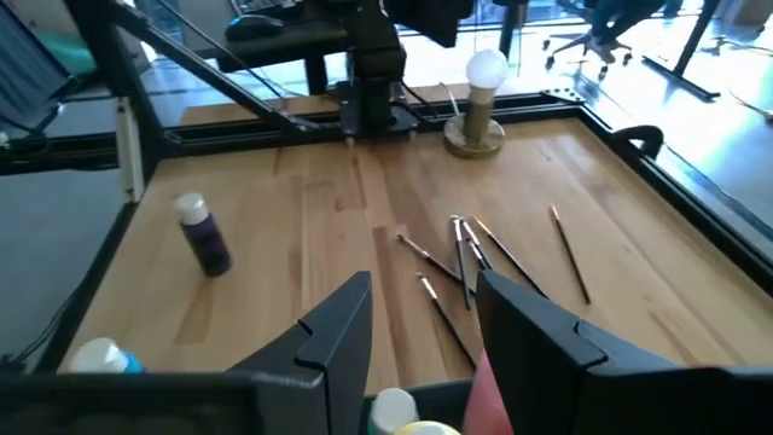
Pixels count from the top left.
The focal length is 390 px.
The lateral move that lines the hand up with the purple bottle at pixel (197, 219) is 8.3 inches left.
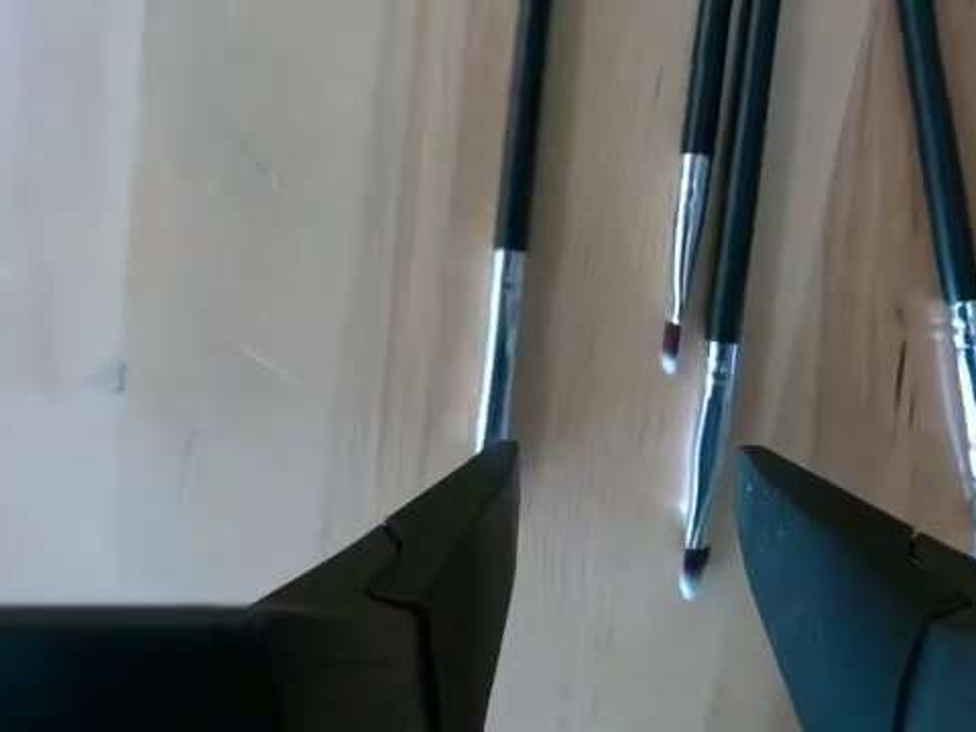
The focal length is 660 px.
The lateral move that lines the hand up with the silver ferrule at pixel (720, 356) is 0.7 inches right.
